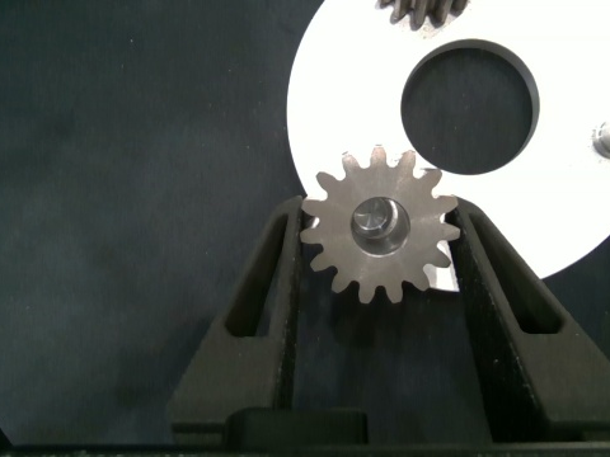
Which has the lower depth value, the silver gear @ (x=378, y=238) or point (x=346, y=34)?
the silver gear @ (x=378, y=238)

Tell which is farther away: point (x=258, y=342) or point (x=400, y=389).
point (x=400, y=389)

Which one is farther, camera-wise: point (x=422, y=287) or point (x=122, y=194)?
point (x=122, y=194)

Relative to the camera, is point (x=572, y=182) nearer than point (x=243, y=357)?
nope

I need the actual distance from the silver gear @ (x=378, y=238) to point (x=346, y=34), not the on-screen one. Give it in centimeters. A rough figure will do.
9 cm

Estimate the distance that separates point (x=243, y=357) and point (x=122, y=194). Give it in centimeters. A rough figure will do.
13 cm

